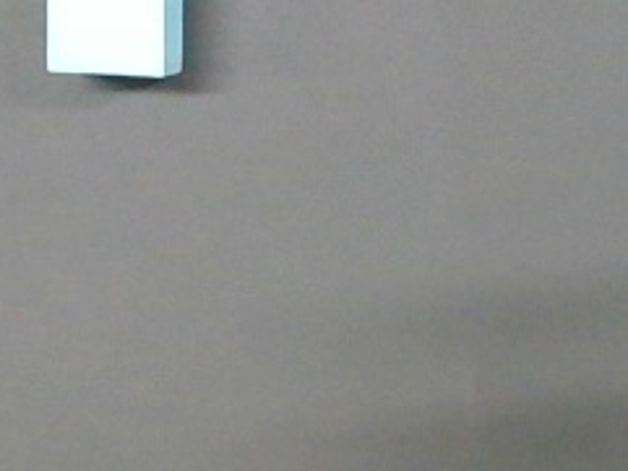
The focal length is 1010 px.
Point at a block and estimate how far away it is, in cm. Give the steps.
Position in the image: (113, 1)
Opposite edges: (48, 13), (181, 13)
Size in pixels = 181 - 48 = 133 px
True size ~ 6.4 cm
Distance from the camera = focal length * true size / size in pixels = 1010 * 6.4 / 133 = 48.6 cm
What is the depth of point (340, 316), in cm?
58.1
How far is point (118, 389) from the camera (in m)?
0.592
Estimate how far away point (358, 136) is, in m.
0.558
